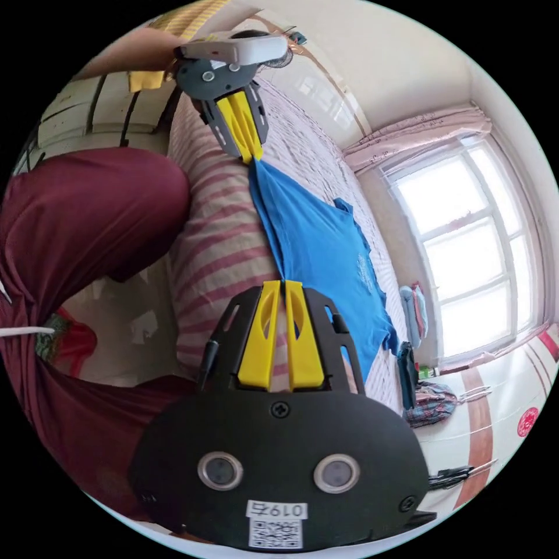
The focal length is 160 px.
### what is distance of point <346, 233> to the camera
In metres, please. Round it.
0.62 metres

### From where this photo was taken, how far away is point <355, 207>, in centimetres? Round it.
115 centimetres

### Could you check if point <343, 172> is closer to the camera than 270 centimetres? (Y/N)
Y

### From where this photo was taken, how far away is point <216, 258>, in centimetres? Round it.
26 centimetres

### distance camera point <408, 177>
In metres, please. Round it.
2.01 metres

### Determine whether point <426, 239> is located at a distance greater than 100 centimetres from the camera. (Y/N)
Y

